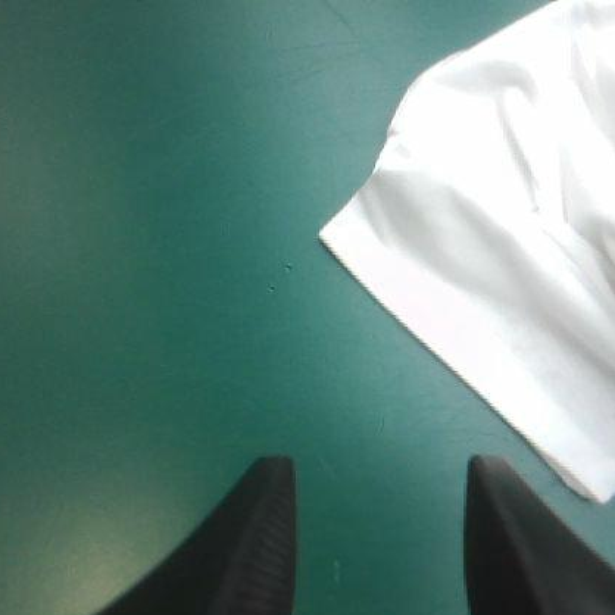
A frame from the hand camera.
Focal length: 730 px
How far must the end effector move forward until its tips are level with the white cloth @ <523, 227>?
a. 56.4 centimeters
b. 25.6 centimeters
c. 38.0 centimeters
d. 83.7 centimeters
b
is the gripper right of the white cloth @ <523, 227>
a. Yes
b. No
b
